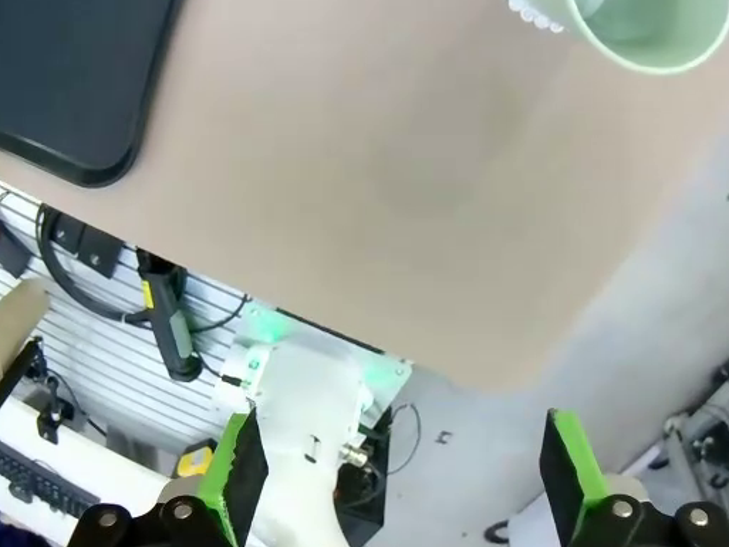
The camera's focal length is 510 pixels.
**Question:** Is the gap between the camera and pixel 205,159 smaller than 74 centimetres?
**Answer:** yes

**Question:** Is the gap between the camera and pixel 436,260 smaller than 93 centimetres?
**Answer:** yes

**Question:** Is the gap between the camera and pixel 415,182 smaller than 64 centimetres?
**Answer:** yes

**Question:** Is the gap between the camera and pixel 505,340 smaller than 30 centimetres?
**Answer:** no

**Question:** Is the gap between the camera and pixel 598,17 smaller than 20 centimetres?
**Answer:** no

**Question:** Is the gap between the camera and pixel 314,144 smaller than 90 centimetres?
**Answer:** yes

